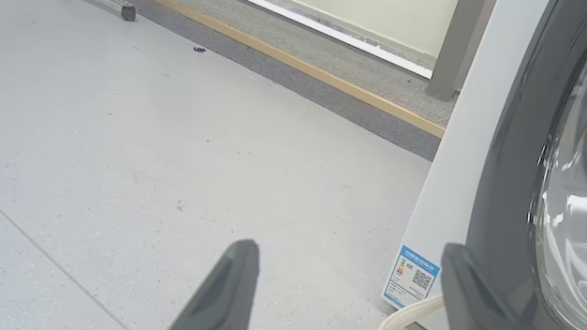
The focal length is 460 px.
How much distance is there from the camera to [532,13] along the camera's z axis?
18.72 inches

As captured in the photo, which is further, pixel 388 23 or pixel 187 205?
pixel 388 23

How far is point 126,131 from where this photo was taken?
1.118 metres

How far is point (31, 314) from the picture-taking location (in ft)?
2.117

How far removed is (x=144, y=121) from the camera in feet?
3.853

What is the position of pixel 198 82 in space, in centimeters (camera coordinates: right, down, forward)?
(-28.1, -23.8, 145.0)

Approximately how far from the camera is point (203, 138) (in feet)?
3.767

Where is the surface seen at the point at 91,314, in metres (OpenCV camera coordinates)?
(-0.276, 0.206, 0.659)

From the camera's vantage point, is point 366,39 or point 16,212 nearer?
point 16,212

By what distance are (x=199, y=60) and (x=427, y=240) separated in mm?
1177

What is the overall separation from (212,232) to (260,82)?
0.809 meters

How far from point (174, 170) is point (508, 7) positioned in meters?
0.727

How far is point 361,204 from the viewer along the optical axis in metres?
1.014

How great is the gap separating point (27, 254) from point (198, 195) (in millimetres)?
301

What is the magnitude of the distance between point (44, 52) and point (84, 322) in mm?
1034

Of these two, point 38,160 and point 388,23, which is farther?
point 388,23

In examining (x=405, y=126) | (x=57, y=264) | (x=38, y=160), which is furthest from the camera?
(x=405, y=126)

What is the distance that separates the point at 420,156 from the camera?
127.2 cm

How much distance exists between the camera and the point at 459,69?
50.89 inches

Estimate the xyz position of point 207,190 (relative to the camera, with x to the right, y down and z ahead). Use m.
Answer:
(-0.173, 0.055, 0.964)

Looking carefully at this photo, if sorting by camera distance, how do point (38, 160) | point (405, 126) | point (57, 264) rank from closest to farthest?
point (57, 264) < point (38, 160) < point (405, 126)

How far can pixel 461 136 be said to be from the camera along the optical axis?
22.52 inches

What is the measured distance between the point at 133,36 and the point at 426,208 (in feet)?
4.558
